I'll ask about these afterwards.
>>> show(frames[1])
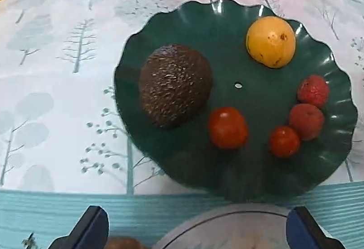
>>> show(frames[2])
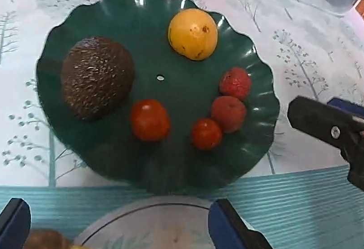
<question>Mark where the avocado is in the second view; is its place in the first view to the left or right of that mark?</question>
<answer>right</answer>
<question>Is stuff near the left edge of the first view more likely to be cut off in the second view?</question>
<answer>yes</answer>
